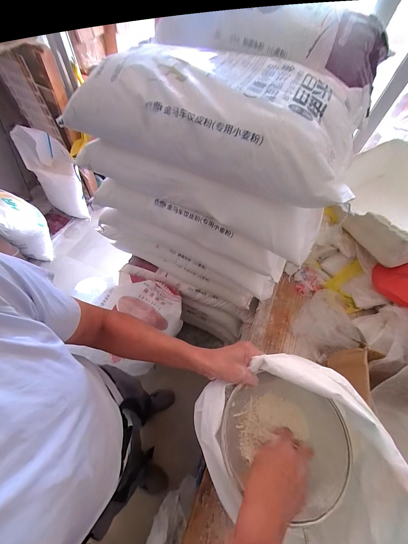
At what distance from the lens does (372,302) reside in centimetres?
91.2

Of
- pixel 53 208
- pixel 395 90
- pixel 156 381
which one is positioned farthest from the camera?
pixel 53 208

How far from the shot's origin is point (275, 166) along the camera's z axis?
0.47 meters

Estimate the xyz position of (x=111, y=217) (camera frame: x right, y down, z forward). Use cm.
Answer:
(-36.2, -21.1, 84.0)

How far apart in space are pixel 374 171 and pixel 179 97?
37.81 inches

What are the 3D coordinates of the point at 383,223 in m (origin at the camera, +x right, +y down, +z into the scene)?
(0.633, -0.171, 0.757)

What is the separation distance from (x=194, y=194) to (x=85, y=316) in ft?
1.32

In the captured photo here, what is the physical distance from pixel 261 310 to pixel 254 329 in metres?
0.09

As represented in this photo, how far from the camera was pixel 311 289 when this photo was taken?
0.98 m

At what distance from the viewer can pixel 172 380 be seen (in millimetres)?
1358

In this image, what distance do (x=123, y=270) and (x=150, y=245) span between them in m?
0.29

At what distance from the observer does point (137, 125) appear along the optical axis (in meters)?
0.54

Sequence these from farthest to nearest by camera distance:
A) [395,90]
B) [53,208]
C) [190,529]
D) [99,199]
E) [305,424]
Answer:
[53,208] → [395,90] → [99,199] → [190,529] → [305,424]

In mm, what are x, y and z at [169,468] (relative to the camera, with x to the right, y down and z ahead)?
(-187, 1071, 1170)

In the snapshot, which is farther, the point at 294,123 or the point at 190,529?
the point at 190,529

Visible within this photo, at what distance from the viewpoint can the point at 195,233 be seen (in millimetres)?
720

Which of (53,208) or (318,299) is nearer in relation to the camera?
(318,299)

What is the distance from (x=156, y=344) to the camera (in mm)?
430

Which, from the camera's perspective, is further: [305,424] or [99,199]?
[99,199]

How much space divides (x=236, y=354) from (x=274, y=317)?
577mm

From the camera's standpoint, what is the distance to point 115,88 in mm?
497

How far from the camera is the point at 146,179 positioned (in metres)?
0.65

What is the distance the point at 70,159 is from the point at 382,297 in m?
2.05
